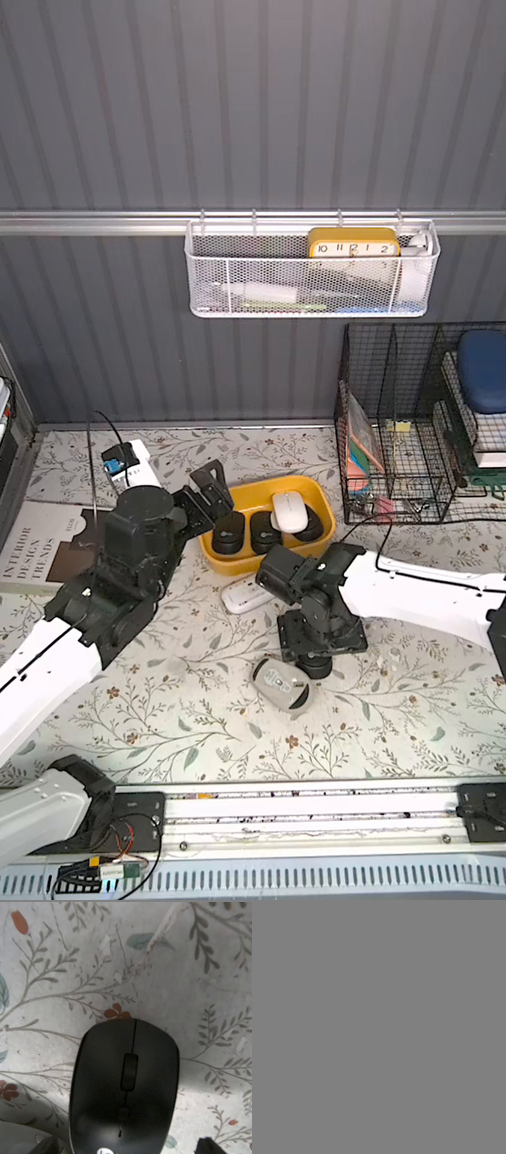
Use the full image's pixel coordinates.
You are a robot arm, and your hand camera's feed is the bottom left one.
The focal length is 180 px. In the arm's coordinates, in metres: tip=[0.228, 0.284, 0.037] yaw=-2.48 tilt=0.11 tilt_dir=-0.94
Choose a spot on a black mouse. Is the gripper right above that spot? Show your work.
Black mouse: pixel (124, 1092)
Spot straight below the gripper: (130, 1146)
Offset right in the image ≈ -0.004 m
Offset up in the image ≈ 0.029 m
Image right, in the arm's axes = (cos(yaw), sin(yaw)) = (cos(-2.48), sin(-2.48)) = (-0.789, -0.614)
Image up, in the arm's axes = (-sin(yaw), cos(yaw)) = (0.614, -0.789)
Move = offset right * image right + offset up * image up = -0.004 * (-0.789, -0.614) + 0.029 * (0.614, -0.789) = (0.021, -0.020) m
Goal = tip + move = (0.228, 0.284) + (0.021, -0.020) = (0.249, 0.264) m
Distance to move = sqrt(0.021^2 + (-0.020)^2) = 0.029 m
Lined up (within 0.02 m)? 0.029 >= 0.02, so no
